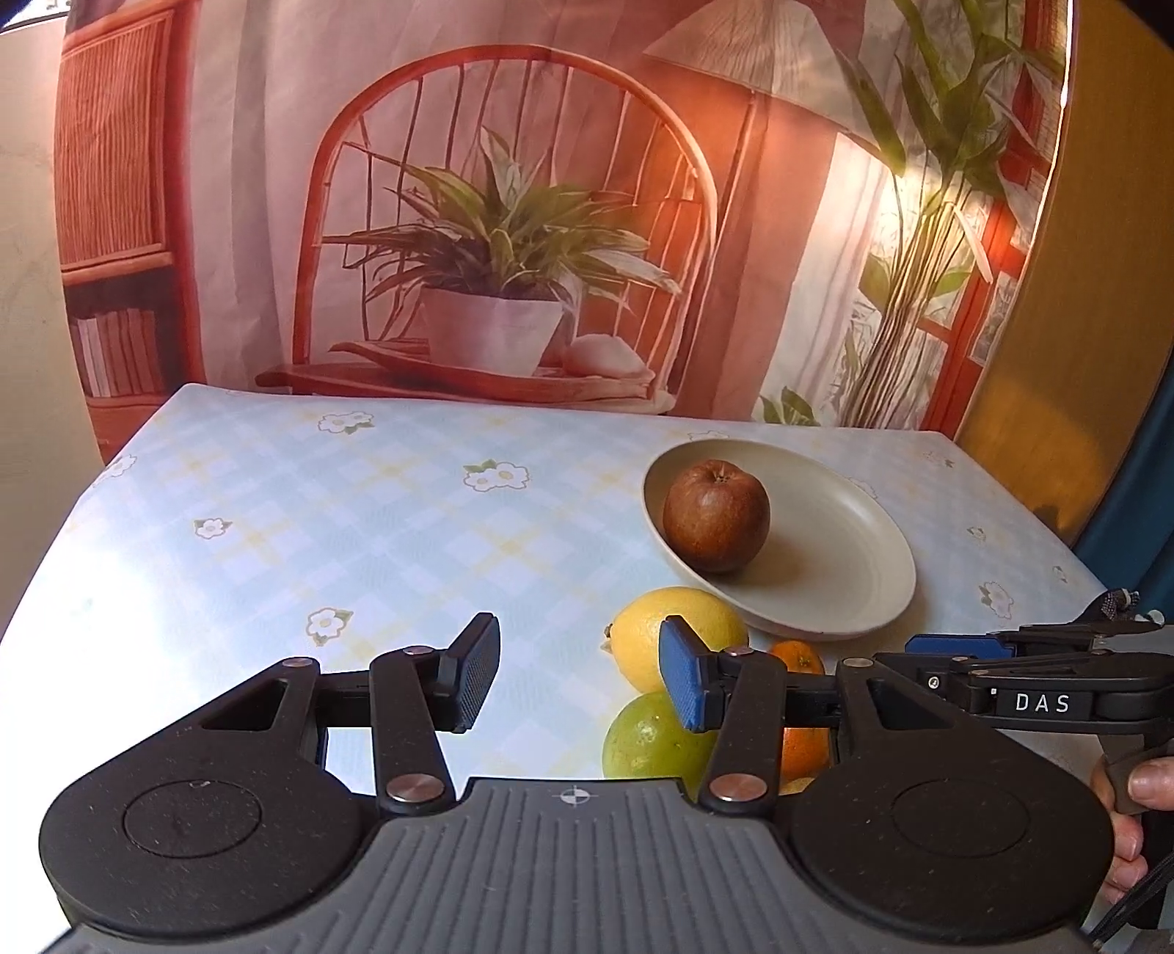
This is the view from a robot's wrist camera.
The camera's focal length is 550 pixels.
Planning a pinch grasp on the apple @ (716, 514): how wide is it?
0.064 meters
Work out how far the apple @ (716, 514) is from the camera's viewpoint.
0.293 meters
